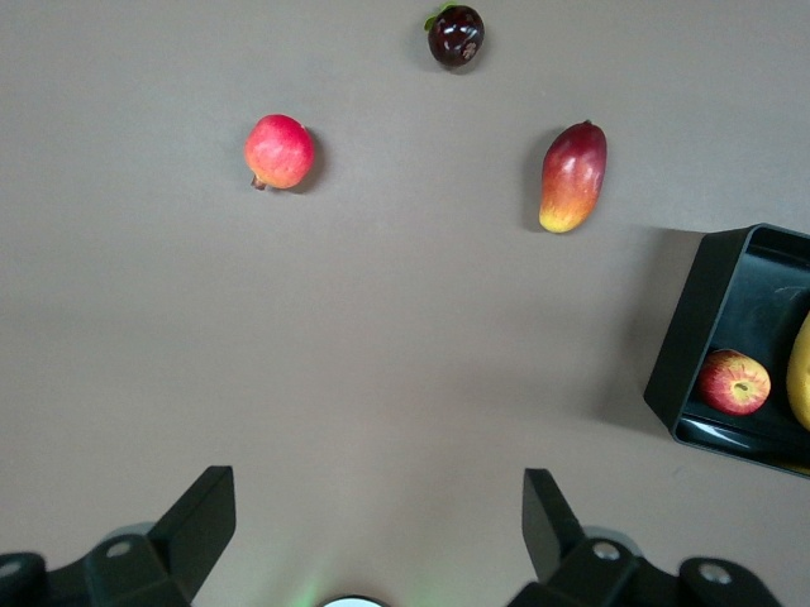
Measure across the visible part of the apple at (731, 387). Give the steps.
Physical size ≈ 6.8 cm
Opposite edges: (720, 411), (747, 357)
Size in pixels = √((747 - 720)² + (411 - 357)²) = 60 px
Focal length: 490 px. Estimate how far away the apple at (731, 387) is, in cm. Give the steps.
Distance from the camera = focal length · physical size / size in pixels = 490 · 6.8 / 60 = 55.5 cm
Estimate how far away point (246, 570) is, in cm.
69.6
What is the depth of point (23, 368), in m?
0.67
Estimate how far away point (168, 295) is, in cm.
63.6
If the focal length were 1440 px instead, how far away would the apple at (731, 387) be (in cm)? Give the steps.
Distance from the camera = focal length · physical size / size in pixels = 1440 · 6.8 / 60 = 163.2 cm
